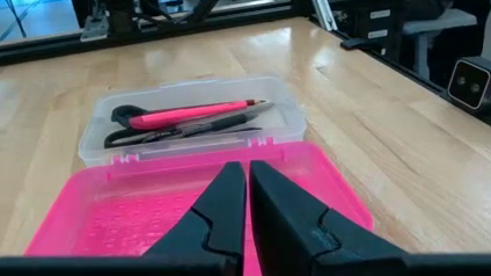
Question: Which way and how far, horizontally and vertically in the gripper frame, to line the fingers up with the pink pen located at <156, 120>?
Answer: left: 6.5 cm / down: 9.3 cm

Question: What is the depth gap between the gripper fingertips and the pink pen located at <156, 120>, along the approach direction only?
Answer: 27.3 cm

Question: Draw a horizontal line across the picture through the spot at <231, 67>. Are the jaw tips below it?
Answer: yes

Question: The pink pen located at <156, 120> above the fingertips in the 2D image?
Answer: yes

